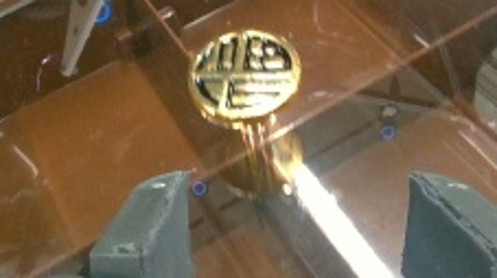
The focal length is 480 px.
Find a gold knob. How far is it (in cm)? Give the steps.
Position in the image: (246, 77)
Edges: (195, 100), (295, 50)
Size in pixels = √((295 − 195)² + (100 − 50)²) = 112 px
True size ≈ 3.2 cm
Distance from the camera = focal length × true size / size in pixels = 480 × 3.2 / 112 = 13.7 cm
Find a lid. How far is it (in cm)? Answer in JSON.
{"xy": [71, 136], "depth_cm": 24.0}
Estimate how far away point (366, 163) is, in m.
0.21
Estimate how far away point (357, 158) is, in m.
0.21
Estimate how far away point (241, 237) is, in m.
0.20
